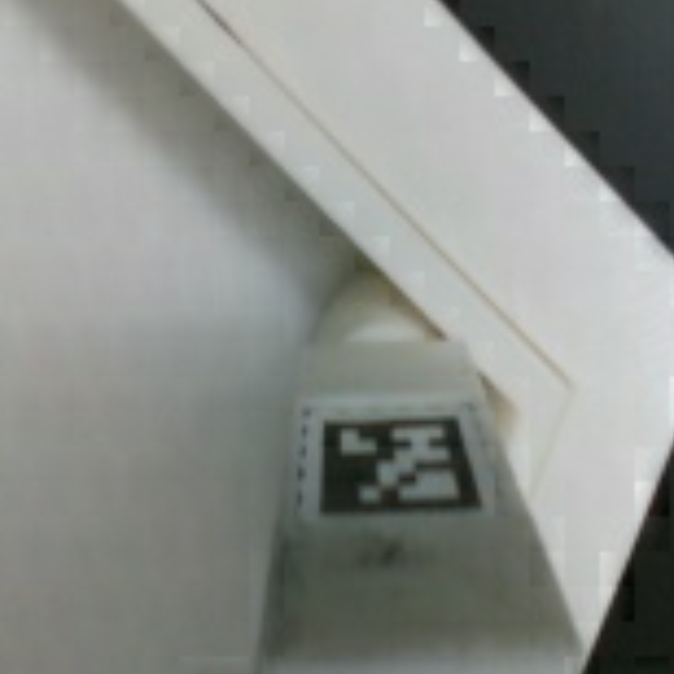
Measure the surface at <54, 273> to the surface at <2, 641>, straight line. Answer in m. About 0.053 meters
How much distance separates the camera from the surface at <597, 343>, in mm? About 128 millimeters
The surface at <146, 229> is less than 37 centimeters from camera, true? Yes
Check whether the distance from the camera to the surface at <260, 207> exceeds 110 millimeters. Yes
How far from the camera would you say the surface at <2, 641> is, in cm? About 16.8 centimeters
